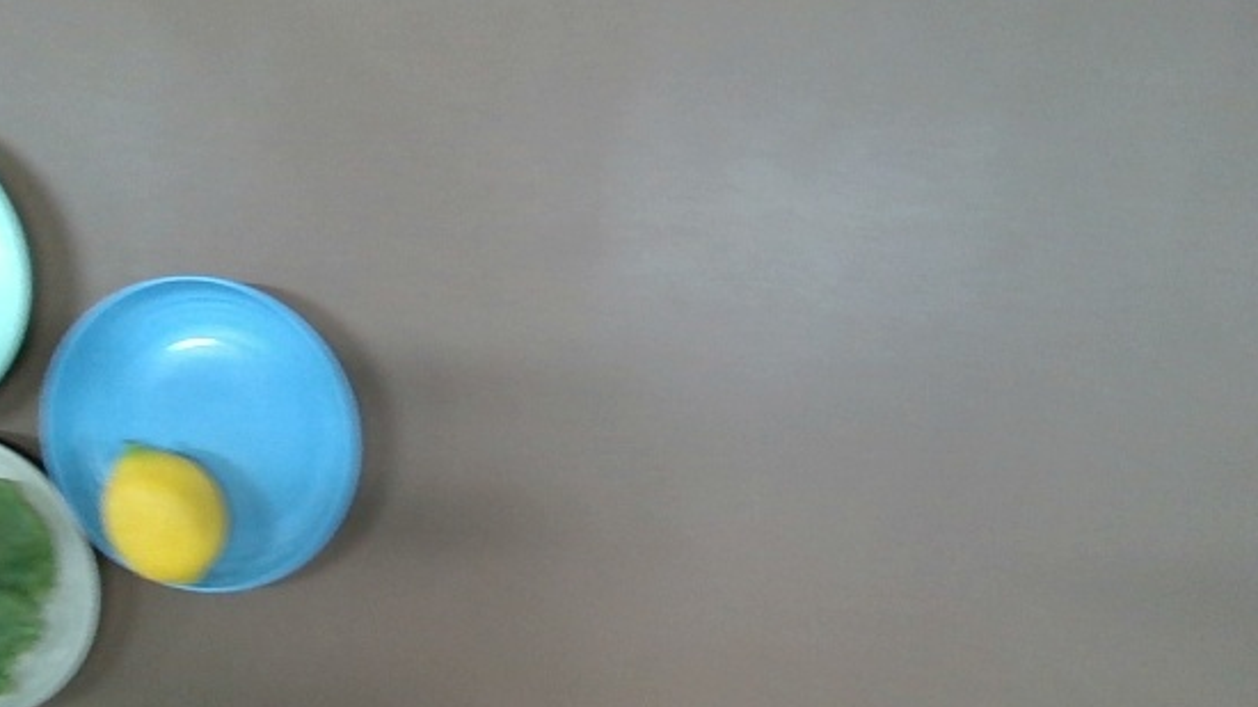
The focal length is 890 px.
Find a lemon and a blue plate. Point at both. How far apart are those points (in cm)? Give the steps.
Lemon: pixel (163, 511), depth ≈ 51.3 cm
Blue plate: pixel (200, 369), depth ≈ 55.4 cm
Difference across the image ≈ 8.6 cm
Depth difference = 55.4 − 51.3 = 4.1 cm
Straight-line distance = √(difference across the image² + depth difference²) = √(8.6² + 4.1²) = 9.5 cm
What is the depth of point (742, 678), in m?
0.57
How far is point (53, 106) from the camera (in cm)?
53.5
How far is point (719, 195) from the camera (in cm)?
52.1
